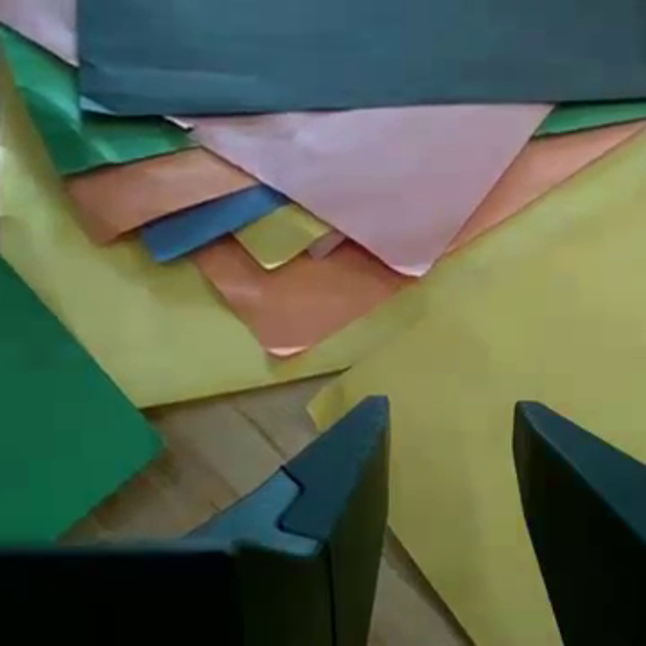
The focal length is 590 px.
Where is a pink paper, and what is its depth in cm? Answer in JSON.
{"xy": [392, 171], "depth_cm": 19.7}
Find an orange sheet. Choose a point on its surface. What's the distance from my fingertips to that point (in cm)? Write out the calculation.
Where the fingertips would meet: at (460, 425), depth ≈ 10.9 cm
Orange sheet: at (128, 194), depth ≈ 18.1 cm
Forward = object depth − fingertip depth = 18.1 − 10.9 = 7.2 cm
Right of the fingertips ≈ -9.6 cm
Down from the fingertips ≈ -5.9 cm
Distance = √(forward² + right² + down²) = √(7.2² + (-9.6)² + (-5.9)²) = 13.4 cm
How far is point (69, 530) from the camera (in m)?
0.141
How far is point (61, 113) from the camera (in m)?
0.182
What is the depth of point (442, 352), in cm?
18.1
